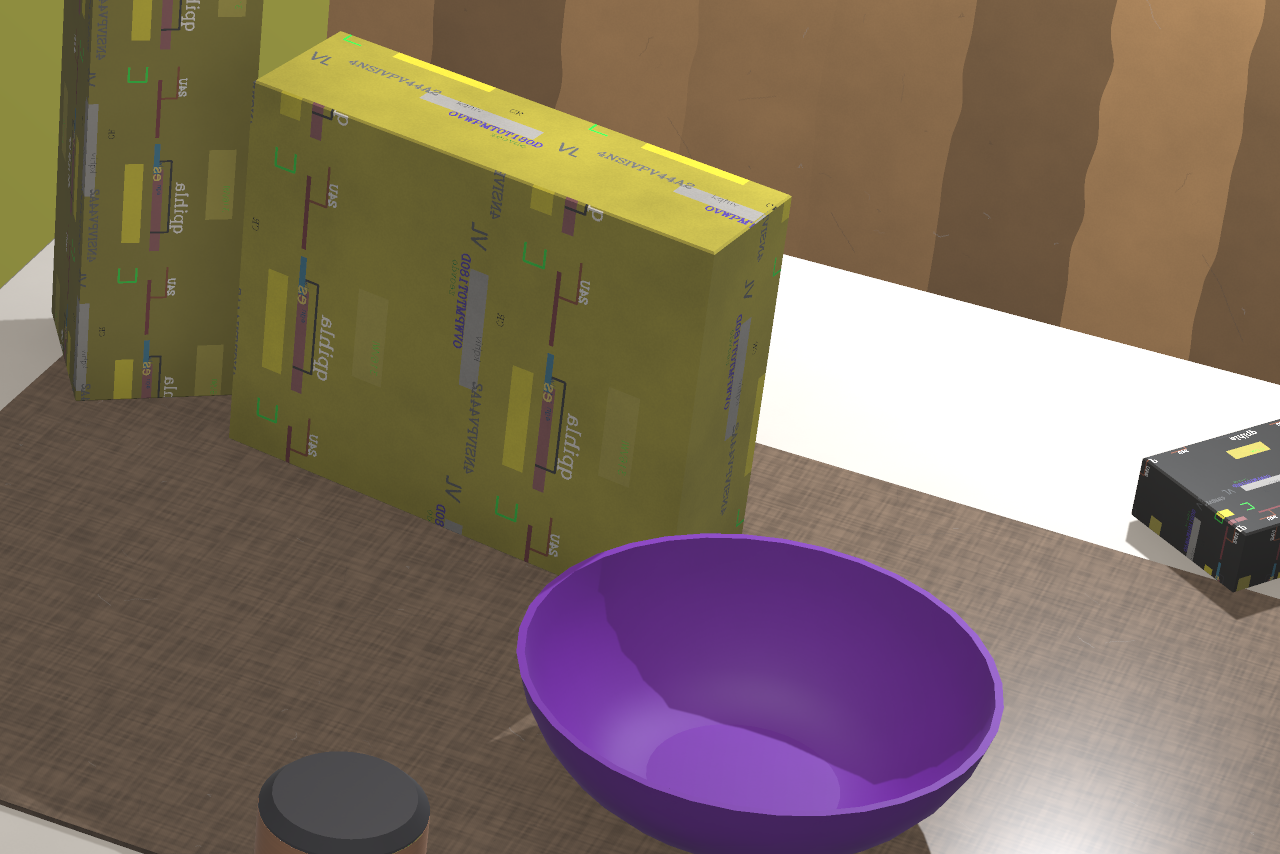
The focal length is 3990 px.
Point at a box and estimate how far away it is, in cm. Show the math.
Position in the image: (498, 309)
Edges: (243, 227), (758, 416)
Apparent size = sqrt((758 - 243)**2 + (416 - 227)**2) = 549 px
True size ~ 22.0 cm
Depth = focal length * true size / apparent size = 3990 * 22.0 / 549 = 159.9 cm
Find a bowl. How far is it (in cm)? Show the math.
Position in the image: (756, 693)
Edges: (525, 693), (1002, 693)
Apparent size = 1002 - 525 = 477 px
True size ~ 17.6 cm
Depth = focal length * true size / apparent size = 3990 * 17.6 / 477 = 147.2 cm
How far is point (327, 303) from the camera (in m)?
1.587
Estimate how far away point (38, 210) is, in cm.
276.7
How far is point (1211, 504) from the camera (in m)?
1.631
